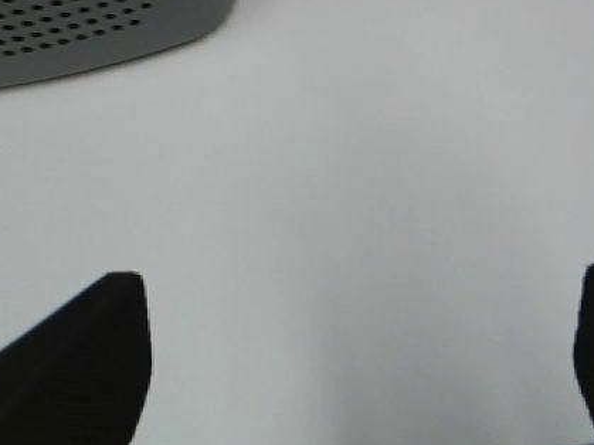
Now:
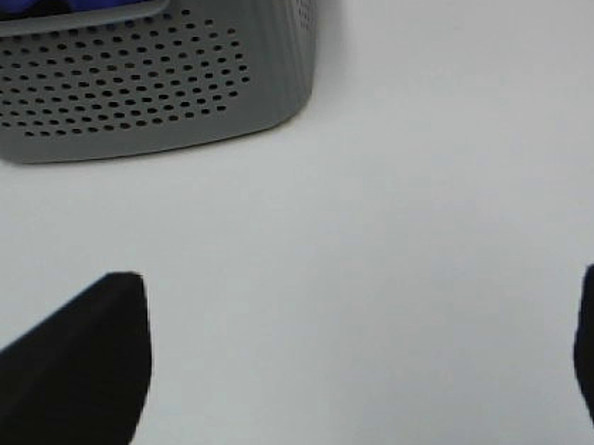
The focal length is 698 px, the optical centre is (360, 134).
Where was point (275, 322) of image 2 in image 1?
[218, 250]
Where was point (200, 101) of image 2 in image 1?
[109, 16]
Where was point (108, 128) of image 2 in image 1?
[8, 53]
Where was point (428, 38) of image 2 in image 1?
out of view
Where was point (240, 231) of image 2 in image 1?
[171, 156]
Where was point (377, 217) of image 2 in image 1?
[318, 129]
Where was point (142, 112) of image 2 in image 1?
[44, 33]
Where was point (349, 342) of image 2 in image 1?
[298, 264]
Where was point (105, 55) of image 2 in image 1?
out of view
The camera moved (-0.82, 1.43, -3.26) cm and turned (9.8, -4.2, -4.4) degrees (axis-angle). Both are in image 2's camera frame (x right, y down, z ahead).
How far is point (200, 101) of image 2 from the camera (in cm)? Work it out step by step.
Same point in image 1: (109, 16)
Lens distortion: small
With the camera's turn undone = (109, 16) rotated by (-9.8, 4.2, 4.4) degrees = (174, 122)
Disparity in x = 174 − 200 = -26 px
Pixels from centre = 174 − 360 = -186 px
Depth = (focal length × move right − pixels from centre × move ahead) ÷ disparity = (698 × (-0.82) − (-186) × (-3.26)) ÷ (-26) = (-572.36 − 606.36) ÷ (-26) = -1178.72 ÷ (-26) = 45.3 cm
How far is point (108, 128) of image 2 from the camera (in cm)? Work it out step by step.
Same point in image 1: (8, 53)
Lens distortion: small
With the camera's turn undone = (8, 53) rotated by (-9.8, 4.2, 4.4) degrees = (75, 150)
Disparity in x = 75 − 108 = -33 px
Pixels from centre = 75 − 360 = -285 px
Depth = (focal length × move right − pixels from centre × move ahead) ÷ disparity = (698 × (-0.82) − (-285) × (-3.26)) ÷ (-33) = (-572.36 − 929.1) ÷ (-33) = -1501.46 ÷ (-33) = 45.5 cm
